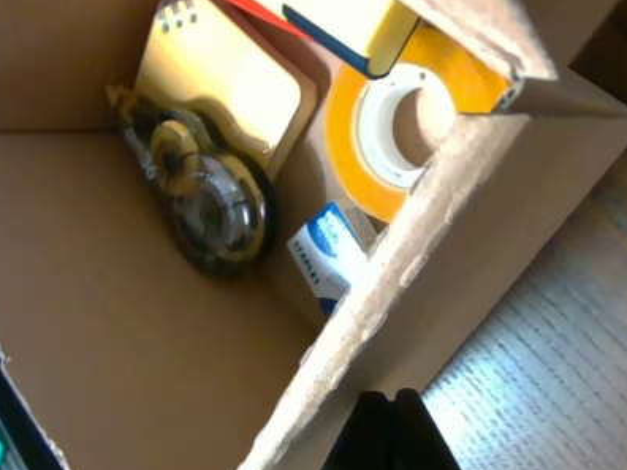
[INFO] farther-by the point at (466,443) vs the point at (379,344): 83 millimeters.
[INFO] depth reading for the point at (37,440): 419 millimeters.
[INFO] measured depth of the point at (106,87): 228 millimeters.
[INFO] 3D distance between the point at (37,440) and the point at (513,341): 399 millimeters.
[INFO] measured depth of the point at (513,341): 152 millimeters.
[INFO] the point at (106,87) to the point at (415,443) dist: 208 millimeters.
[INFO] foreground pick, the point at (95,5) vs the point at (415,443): The point at (415,443).
